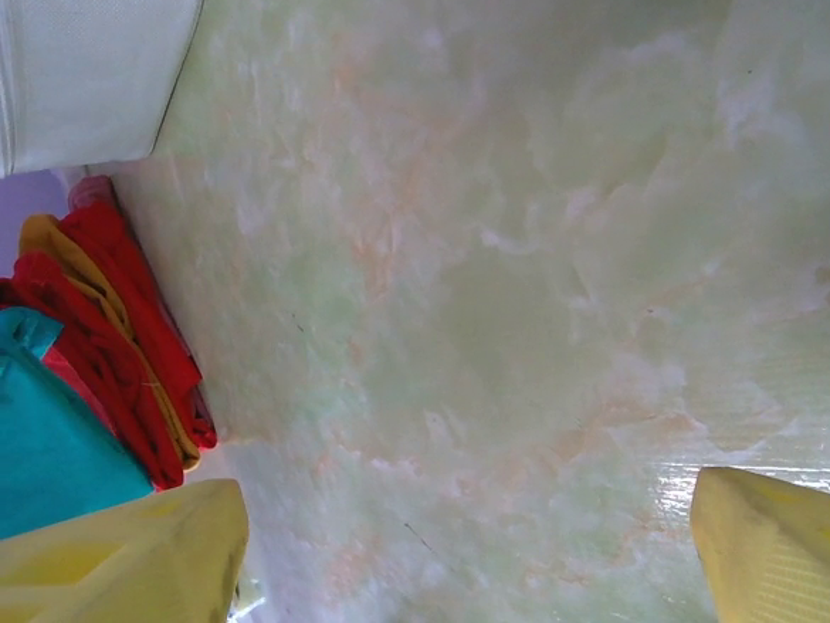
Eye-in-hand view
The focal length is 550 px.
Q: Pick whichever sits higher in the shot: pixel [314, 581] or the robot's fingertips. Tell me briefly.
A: The robot's fingertips are higher in the shot.
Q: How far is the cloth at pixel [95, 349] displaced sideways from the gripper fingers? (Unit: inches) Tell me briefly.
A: Should be 10.8 inches left.
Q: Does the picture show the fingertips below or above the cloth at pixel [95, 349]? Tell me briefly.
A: The fingertips appear below the cloth at pixel [95, 349] in the picture.
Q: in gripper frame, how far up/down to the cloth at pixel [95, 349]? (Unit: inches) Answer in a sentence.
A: Shift 5.7 inches down.
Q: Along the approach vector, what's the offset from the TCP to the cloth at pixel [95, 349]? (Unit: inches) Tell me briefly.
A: About 11.1 inches.
